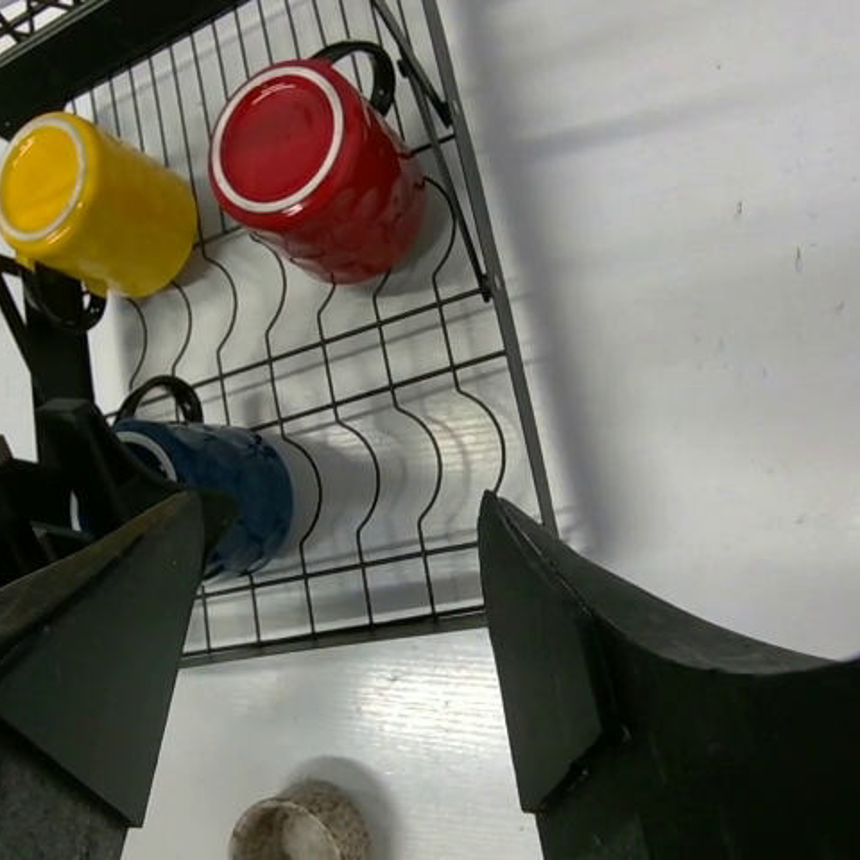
So is the yellow mug at [97, 199] left of the fingers, or right of them?
left
Side of the red mug at [310, 163] with respect to the end effector: left or right?
left
How far the fingers are from the rack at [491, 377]?
245mm
